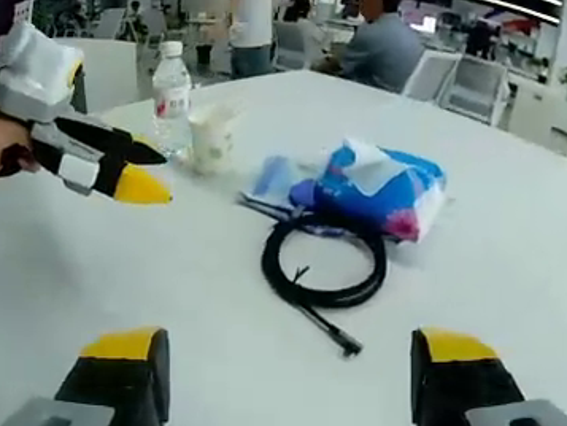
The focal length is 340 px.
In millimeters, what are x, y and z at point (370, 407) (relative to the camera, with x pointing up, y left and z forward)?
(-144, -63, 212)

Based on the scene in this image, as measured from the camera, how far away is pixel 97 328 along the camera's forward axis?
244mm

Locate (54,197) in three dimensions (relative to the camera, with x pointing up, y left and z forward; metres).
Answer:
(0.014, 0.315, 0.388)

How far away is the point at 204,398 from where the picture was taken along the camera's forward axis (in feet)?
0.692

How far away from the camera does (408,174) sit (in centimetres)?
33.4

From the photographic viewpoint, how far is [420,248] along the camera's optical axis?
0.368 metres

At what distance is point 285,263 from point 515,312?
9.99 inches

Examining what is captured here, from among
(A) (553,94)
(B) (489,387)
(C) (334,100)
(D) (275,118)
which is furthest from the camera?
(A) (553,94)

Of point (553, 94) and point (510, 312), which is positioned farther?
point (553, 94)

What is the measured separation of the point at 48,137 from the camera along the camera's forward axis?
214mm

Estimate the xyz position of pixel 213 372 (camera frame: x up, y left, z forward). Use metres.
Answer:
(-0.121, 0.052, 0.230)

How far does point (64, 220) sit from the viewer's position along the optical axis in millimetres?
353

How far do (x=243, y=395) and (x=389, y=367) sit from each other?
0.115 m

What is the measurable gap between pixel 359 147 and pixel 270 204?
4.87 inches

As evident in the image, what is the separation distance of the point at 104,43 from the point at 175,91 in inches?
74.01

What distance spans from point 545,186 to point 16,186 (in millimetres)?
962

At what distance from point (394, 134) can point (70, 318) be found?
0.661 m

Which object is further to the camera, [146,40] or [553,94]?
[146,40]

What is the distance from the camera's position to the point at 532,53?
3.804m

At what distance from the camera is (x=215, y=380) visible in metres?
0.224

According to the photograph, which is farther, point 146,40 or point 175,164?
point 146,40

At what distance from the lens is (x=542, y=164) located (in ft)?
2.129

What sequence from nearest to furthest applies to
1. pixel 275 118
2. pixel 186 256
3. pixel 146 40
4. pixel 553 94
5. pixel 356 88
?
pixel 186 256, pixel 275 118, pixel 356 88, pixel 553 94, pixel 146 40
